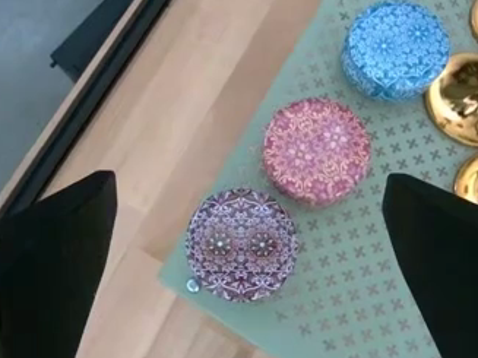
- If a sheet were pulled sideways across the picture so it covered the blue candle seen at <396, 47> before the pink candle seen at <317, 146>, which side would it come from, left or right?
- Right.
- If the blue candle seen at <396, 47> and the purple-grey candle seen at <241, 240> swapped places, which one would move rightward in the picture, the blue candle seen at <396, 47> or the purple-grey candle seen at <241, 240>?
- The purple-grey candle.
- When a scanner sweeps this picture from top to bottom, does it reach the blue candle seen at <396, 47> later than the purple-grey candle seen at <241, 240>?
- No.
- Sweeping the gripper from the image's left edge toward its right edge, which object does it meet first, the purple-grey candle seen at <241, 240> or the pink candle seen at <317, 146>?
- The purple-grey candle.
